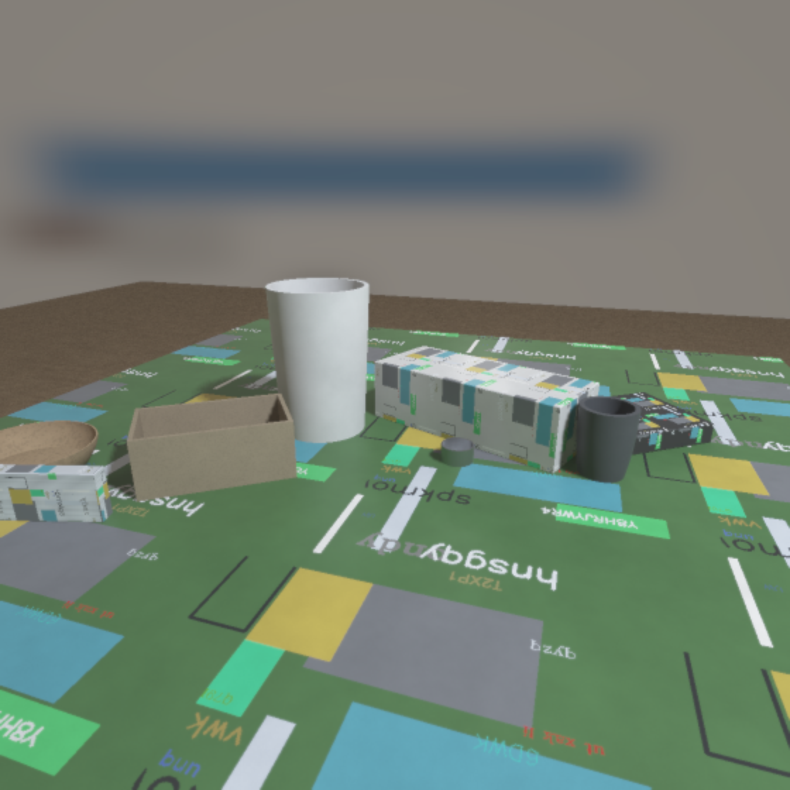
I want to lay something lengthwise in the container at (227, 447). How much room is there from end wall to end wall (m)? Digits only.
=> 0.129
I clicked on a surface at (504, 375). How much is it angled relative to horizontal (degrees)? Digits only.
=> 0
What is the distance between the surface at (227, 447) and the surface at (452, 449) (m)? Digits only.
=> 0.217
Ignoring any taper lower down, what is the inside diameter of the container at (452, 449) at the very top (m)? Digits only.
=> 0.029
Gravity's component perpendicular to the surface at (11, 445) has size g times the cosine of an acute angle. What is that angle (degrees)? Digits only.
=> 59
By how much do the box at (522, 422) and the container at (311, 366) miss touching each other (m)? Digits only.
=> 0.015
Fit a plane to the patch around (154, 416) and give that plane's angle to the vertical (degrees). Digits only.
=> 0
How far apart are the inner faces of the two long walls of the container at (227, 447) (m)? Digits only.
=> 0.071
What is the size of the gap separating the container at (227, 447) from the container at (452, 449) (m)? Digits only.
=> 0.140
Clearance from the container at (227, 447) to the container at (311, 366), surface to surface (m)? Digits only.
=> 0.011
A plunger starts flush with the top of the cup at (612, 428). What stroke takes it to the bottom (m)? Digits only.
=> 0.065
